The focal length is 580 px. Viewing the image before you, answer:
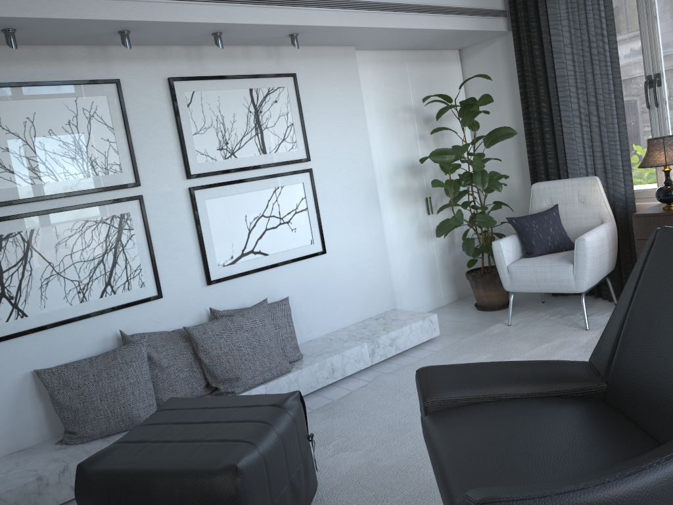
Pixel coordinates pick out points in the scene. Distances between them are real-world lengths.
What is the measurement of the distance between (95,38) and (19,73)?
0.36 metres

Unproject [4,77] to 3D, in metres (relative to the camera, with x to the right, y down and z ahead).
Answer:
(-1.44, -0.66, 2.53)

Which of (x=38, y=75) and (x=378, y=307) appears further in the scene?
(x=378, y=307)

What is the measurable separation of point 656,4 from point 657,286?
260cm

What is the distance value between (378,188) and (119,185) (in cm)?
178

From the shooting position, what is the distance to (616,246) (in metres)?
3.58

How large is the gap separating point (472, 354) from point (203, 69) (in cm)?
212

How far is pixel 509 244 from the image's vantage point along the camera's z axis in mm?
3610

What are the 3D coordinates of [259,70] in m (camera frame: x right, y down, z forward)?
(-0.44, -0.90, 3.31)

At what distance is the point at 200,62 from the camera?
3.09m

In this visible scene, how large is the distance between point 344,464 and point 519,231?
2.03 meters

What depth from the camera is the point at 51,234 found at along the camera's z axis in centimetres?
261

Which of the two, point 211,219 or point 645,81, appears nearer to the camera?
point 211,219

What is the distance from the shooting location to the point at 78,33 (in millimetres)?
2544

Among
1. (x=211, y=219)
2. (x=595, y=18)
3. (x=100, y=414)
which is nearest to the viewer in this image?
(x=100, y=414)

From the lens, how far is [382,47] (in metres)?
3.95

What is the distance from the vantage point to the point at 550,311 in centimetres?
375

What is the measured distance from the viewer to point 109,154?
277 cm

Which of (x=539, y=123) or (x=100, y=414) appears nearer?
(x=100, y=414)

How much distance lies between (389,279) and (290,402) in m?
1.96

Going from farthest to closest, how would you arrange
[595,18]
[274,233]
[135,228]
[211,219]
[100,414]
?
[595,18]
[274,233]
[211,219]
[135,228]
[100,414]

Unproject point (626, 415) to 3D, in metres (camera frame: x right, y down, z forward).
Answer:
(0.78, 0.50, 1.57)

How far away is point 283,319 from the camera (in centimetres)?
317
